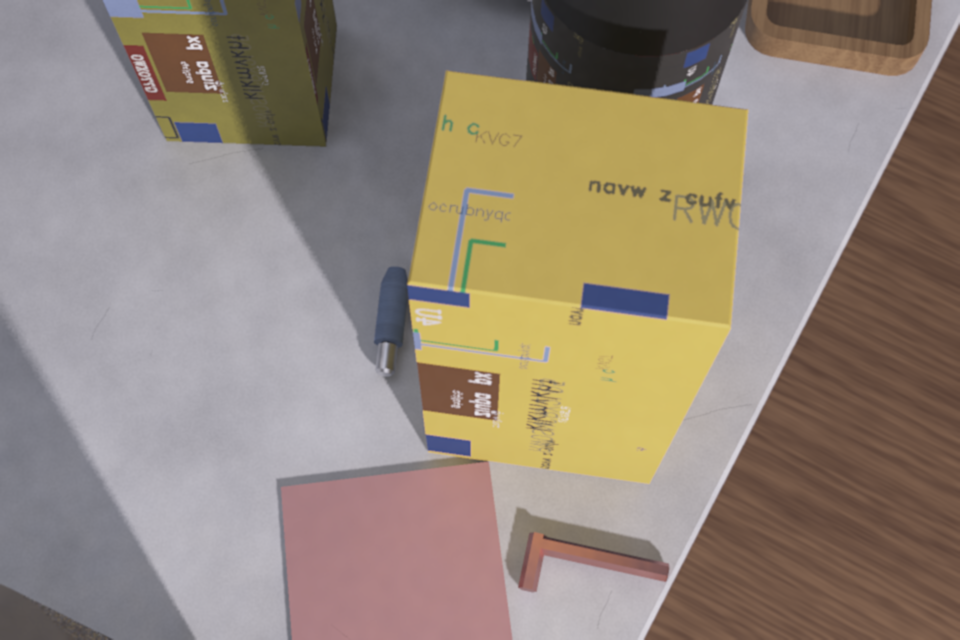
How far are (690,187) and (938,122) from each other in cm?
131.0

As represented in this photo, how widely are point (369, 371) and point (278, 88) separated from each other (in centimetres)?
12.6

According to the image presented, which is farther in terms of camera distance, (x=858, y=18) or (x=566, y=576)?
(x=858, y=18)

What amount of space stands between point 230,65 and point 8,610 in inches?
11.81

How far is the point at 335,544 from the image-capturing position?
20.60 inches

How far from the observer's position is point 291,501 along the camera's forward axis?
52.9cm

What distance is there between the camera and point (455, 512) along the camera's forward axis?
528 millimetres

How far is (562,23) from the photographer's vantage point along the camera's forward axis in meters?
0.44

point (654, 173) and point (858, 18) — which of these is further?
point (858, 18)

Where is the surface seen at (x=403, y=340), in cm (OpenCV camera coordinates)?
(-3.3, 0.9, 55.8)

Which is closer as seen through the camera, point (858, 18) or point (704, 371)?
point (704, 371)

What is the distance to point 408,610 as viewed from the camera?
0.51 metres

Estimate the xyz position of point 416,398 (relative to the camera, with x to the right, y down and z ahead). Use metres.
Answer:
(-0.027, 0.033, 0.548)

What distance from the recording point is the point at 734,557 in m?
1.38

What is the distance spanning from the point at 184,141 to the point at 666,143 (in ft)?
0.92

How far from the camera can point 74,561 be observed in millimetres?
522

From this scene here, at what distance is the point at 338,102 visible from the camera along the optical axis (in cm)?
60.0

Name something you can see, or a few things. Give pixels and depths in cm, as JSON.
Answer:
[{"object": "plug", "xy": [390, 319], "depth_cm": 54.8}, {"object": "hex key", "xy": [583, 556], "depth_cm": 51.7}]
